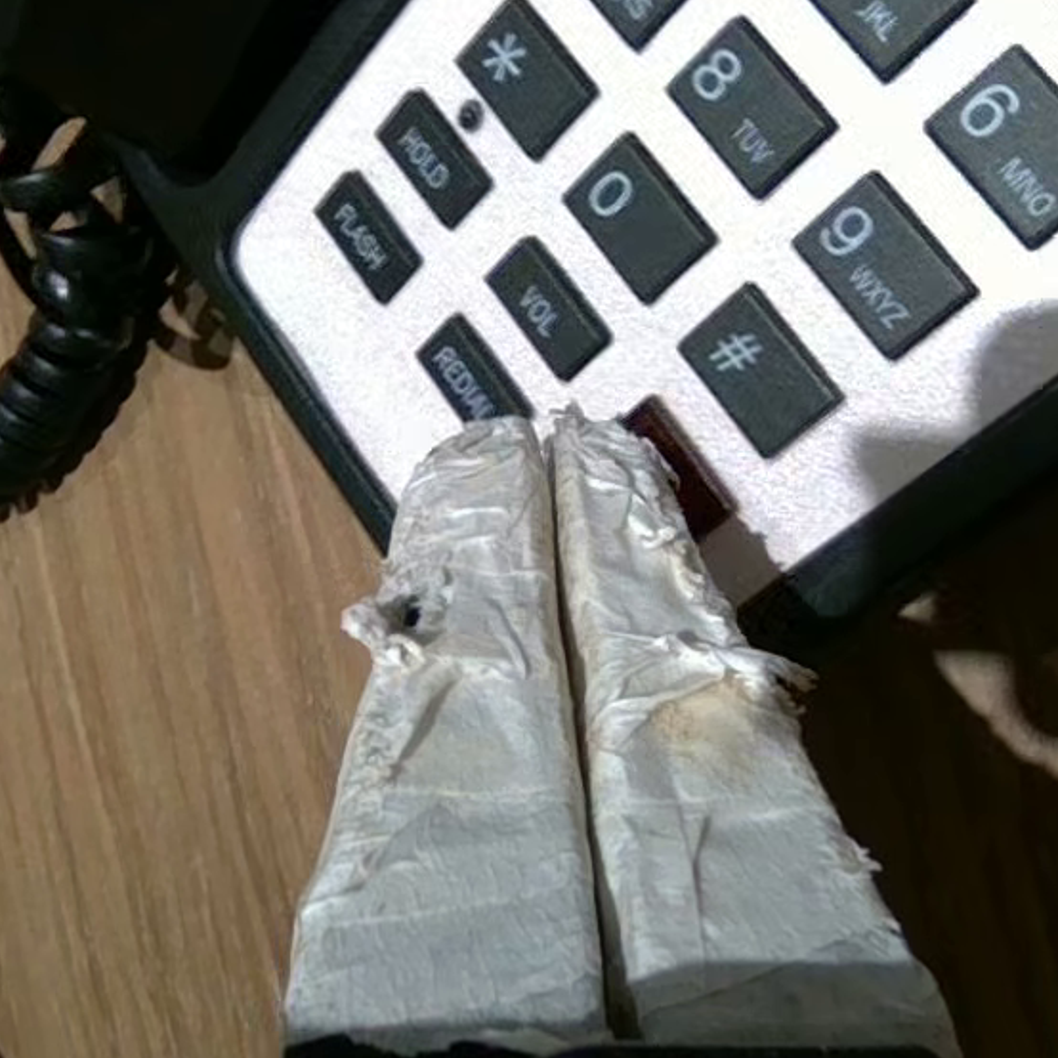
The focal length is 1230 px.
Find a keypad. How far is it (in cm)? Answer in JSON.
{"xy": [749, 109], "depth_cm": 11.8}
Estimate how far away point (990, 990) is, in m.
0.151
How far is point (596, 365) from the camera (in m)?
0.132
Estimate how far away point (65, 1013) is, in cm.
22.5
